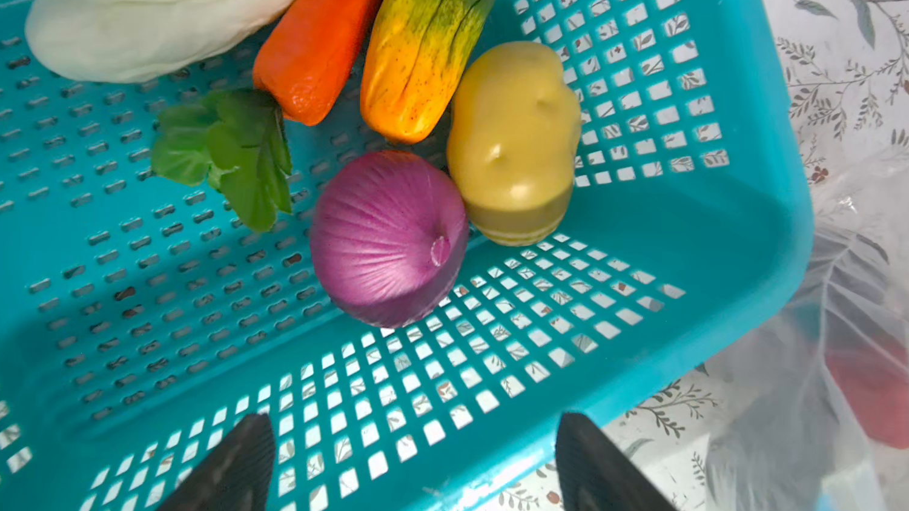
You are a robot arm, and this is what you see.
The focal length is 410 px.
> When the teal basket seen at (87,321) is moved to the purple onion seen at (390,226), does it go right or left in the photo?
right
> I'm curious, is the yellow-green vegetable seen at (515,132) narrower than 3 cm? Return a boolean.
false
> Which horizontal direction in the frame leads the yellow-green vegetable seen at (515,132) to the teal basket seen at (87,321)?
left
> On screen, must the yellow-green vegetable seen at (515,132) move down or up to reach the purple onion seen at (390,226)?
down
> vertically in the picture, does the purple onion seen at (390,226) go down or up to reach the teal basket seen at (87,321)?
down
